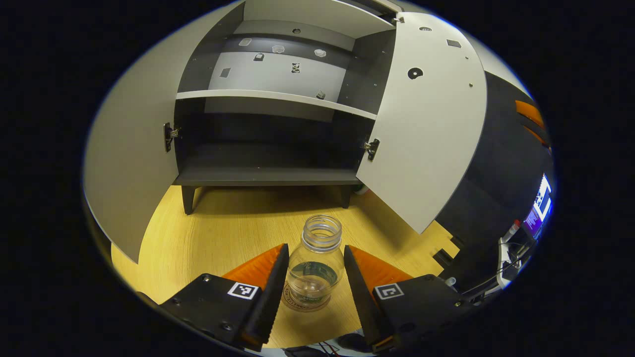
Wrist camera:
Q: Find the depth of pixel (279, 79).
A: 16.2 in
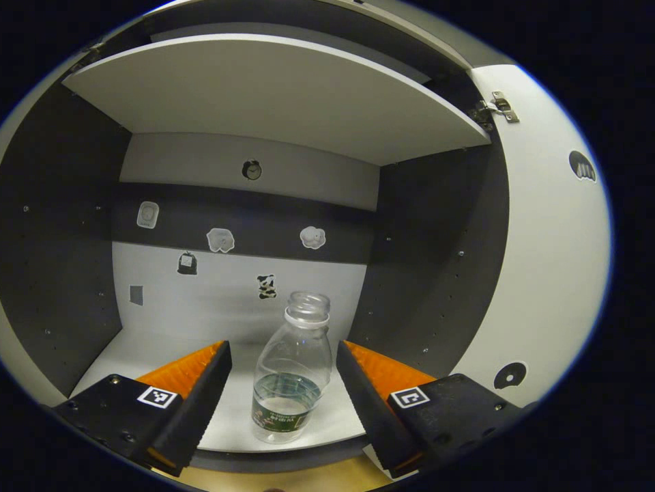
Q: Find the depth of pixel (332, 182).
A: 14.1 in
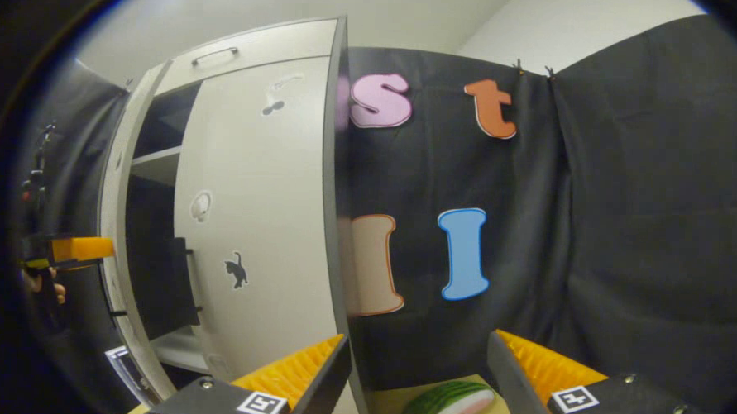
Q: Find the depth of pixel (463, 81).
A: 29.4 in
